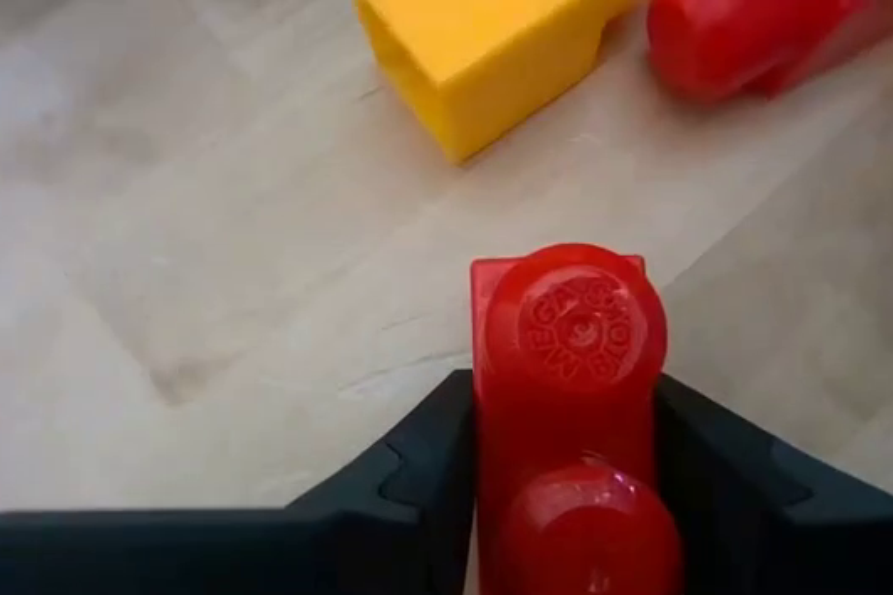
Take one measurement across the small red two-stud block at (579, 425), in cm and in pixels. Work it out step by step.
True size ≈ 2.7 cm
Endpoints: (476, 428), (654, 423)
Size in the image = √((654 − 476)² + (428 − 423)²) = 178 px
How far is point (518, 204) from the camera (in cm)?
11.6
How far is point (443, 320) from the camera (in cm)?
11.3
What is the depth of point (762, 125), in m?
0.118
